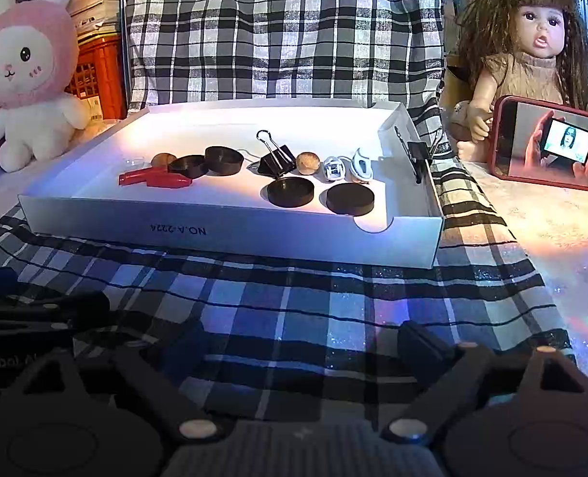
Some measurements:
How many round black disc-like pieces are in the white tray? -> There are four round black pieces in the tray.
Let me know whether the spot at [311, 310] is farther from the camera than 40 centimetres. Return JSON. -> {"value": false}
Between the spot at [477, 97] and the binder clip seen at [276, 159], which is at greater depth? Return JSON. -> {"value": "spot at [477, 97]"}
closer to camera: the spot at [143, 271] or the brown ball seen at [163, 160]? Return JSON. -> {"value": "spot at [143, 271]"}
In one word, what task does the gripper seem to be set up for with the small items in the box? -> Picking
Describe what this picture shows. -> A black gripper faces a shallow white box holding small items such as black discs, a binder clip and red pieces, set on a plaid cloth with a plush toy, a doll and a phone nearby.
